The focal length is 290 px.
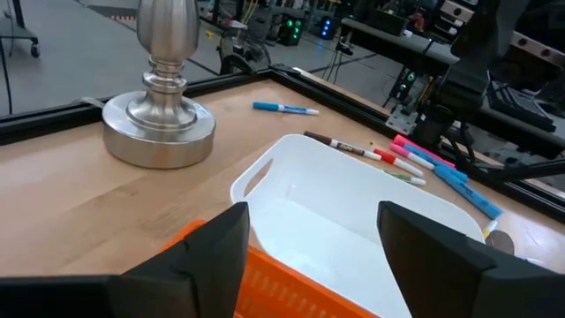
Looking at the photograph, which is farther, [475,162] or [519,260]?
[475,162]

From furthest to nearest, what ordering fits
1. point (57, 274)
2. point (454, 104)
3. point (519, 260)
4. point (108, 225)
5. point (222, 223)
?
point (454, 104) → point (108, 225) → point (57, 274) → point (222, 223) → point (519, 260)

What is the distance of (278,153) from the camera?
0.279 m

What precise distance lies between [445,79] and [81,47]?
308.2 centimetres

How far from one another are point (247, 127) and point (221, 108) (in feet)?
0.214

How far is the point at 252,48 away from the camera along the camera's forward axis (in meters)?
2.446

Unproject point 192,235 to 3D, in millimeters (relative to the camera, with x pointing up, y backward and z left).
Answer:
(-20, -78, 25)

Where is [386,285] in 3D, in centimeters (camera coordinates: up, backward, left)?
(-11.5, -26.3, -9.4)

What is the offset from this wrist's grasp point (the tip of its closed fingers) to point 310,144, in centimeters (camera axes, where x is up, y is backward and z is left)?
(3.6, -17.8, -1.5)

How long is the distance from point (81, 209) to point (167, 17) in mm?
188

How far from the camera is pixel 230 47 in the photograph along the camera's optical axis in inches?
97.97

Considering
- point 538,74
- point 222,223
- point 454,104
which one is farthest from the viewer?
point 454,104

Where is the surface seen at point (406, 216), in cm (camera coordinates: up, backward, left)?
(-1.7, -8.8, -3.8)

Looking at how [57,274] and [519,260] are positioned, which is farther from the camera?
[57,274]

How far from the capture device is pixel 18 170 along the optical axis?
0.841 ft

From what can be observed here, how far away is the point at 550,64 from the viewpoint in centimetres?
25.1

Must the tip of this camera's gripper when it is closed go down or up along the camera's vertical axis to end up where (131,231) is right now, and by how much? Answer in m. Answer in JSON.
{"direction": "down", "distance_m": 0.040}

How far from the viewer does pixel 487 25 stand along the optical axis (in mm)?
248

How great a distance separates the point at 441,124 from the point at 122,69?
8.632 feet

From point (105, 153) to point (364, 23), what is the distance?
0.889m

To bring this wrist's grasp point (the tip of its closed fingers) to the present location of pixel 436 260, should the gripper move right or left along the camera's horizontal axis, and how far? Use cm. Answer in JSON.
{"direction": "right", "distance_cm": 2.8}

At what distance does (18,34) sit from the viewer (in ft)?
7.312

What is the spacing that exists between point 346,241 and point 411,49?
76.5 cm

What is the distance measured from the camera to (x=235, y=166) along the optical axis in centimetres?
35.6

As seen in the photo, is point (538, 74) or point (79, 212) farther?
point (538, 74)

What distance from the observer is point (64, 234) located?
221 mm

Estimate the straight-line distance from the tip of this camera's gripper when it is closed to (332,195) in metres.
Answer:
0.192
